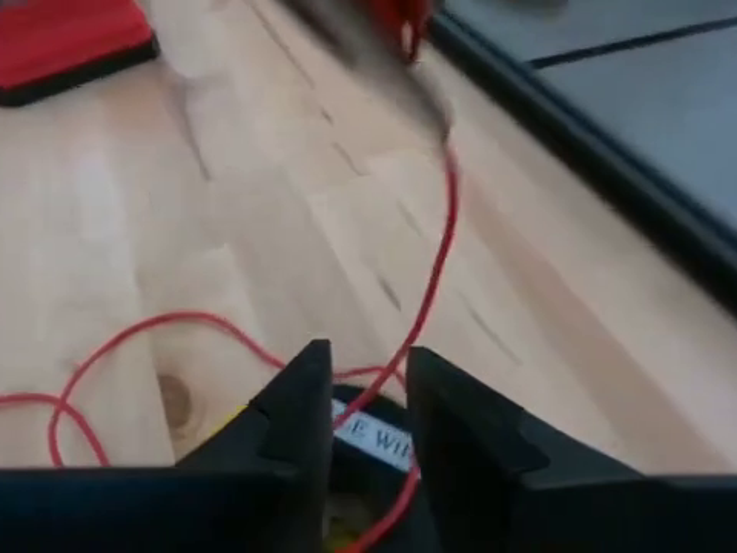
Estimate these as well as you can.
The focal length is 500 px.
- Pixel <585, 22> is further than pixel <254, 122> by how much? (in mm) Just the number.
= 1817
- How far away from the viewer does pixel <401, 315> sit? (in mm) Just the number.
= 209
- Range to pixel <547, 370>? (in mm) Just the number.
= 197
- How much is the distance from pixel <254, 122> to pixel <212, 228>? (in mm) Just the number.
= 89
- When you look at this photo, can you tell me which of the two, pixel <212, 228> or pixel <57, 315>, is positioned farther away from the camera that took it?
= pixel <212, 228>
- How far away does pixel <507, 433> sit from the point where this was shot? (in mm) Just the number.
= 69
